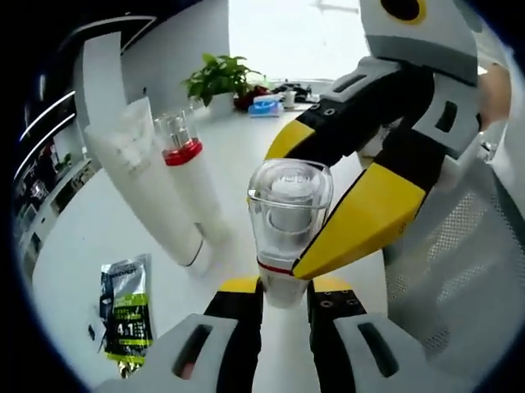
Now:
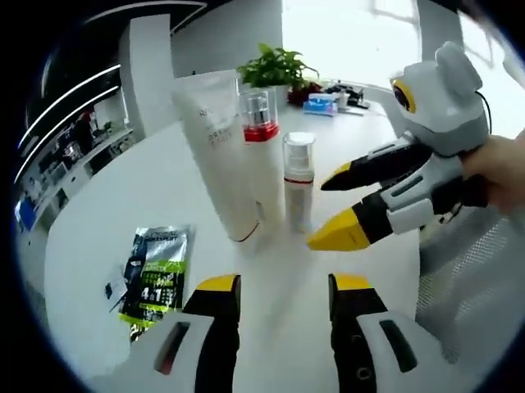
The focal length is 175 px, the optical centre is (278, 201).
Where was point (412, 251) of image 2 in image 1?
hidden
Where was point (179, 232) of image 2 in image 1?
[137, 264]
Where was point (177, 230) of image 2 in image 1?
[135, 262]
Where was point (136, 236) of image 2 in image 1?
[102, 273]
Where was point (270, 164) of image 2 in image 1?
[200, 184]
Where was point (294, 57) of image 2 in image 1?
[238, 63]
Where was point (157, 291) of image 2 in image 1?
[130, 325]
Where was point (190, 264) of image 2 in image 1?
[151, 294]
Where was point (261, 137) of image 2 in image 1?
[184, 158]
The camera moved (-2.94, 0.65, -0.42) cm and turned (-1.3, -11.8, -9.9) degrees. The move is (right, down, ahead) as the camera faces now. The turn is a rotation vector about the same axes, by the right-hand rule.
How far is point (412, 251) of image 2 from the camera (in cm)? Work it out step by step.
Match in image 1: hidden, so can't triangulate
Depth ≈ 17.7 cm
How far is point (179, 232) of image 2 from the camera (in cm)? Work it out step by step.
Match in image 1: (137, 264)
Lens distortion: too large to triangulate
Depth ≈ 22.3 cm
